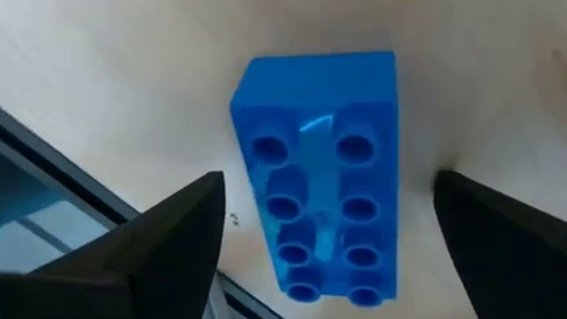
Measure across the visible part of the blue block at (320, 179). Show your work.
Actual size: about 2.9 cm
Edges: (249, 179), (398, 179)
Size in the image = 398 - 249 = 149 px
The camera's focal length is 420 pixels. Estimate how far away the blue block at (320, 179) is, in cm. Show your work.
Depth = focal length * actual size / size in the image = 420 * 2.9 / 149 = 8.2 cm
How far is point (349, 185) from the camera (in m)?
0.080
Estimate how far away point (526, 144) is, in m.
0.080
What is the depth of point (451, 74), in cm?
7.5
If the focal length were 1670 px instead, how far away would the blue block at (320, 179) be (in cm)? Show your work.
Depth = focal length * actual size / size in the image = 1670 * 2.9 / 149 = 32.5 cm
